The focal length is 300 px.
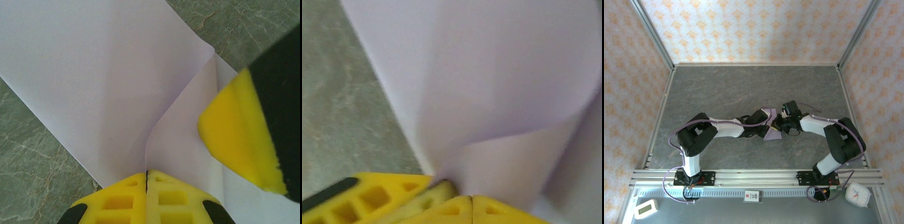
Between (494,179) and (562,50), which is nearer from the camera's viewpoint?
(562,50)

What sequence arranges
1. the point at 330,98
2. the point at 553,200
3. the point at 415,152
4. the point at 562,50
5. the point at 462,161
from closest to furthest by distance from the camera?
the point at 562,50, the point at 553,200, the point at 462,161, the point at 415,152, the point at 330,98

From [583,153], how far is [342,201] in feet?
0.299

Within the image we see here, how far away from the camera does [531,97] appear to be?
0.289 ft

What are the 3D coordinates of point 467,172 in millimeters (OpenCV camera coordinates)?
(6, 23, 115)

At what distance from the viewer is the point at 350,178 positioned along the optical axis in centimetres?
12.9

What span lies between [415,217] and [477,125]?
42 mm

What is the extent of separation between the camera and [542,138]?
89mm

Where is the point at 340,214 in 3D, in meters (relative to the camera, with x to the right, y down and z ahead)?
(-0.043, 0.040, 0.119)

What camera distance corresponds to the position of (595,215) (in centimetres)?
8.7

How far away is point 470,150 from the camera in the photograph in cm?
11.3

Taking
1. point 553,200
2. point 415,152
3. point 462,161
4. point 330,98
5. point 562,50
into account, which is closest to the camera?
point 562,50

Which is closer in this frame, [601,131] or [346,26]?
[601,131]

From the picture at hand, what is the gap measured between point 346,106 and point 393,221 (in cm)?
9.3

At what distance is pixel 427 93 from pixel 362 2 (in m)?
0.052

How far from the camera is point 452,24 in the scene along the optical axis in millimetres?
100

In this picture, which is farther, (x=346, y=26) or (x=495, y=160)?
(x=346, y=26)

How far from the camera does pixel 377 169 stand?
18.5cm

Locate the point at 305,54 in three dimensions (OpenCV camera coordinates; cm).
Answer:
(-9.6, -3.8, 19.9)

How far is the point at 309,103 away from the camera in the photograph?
0.227 metres

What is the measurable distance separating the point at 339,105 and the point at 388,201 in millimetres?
88

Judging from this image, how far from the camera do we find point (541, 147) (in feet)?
0.296

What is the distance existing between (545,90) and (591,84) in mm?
14
